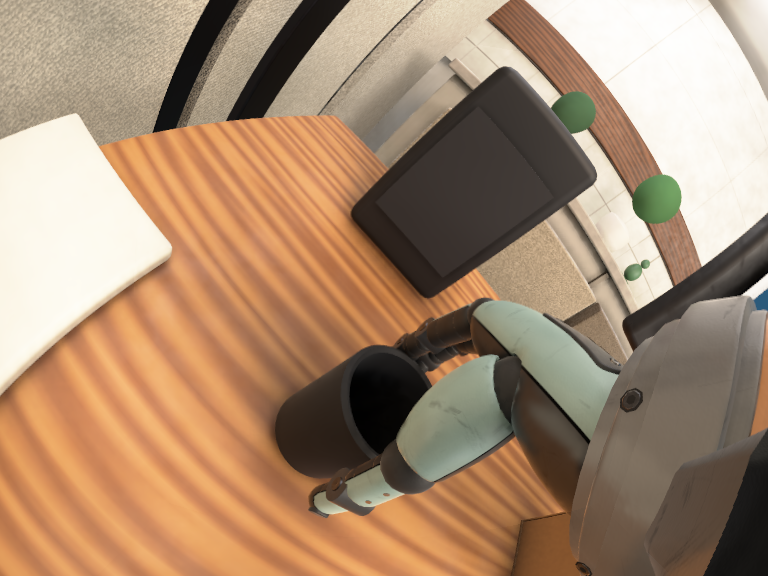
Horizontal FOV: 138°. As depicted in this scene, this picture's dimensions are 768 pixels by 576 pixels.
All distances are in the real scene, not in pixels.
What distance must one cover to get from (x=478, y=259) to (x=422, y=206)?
7.3 centimetres

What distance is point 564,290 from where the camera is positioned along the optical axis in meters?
1.19

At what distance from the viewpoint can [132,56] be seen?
310mm

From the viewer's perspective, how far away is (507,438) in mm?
70

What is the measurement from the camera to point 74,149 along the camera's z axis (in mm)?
126

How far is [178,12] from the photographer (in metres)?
0.31

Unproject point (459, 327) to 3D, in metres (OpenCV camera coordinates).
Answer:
(0.031, 0.016, 0.126)

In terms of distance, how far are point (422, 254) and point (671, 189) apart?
4.840ft

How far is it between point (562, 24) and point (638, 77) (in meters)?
0.55

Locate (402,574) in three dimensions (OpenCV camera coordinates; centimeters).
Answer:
(1.2, 19.1, 15.1)

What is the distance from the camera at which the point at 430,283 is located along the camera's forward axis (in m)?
0.32

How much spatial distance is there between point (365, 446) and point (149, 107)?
71.3 centimetres

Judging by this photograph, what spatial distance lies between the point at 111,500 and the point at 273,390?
11.5 centimetres

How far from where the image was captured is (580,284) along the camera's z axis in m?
1.15

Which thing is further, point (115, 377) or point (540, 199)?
point (540, 199)

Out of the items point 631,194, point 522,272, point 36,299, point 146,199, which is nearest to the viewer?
point 36,299

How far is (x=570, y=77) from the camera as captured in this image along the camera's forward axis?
1.33m

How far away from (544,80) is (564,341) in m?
2.04

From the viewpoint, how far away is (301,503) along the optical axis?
0.15 meters

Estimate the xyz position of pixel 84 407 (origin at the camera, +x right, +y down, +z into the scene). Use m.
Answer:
(-0.142, 0.057, 0.095)

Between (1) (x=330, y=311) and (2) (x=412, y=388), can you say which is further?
(1) (x=330, y=311)

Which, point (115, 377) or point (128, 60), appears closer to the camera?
point (115, 377)

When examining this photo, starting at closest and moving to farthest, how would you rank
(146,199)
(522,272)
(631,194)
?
(146,199) < (522,272) < (631,194)
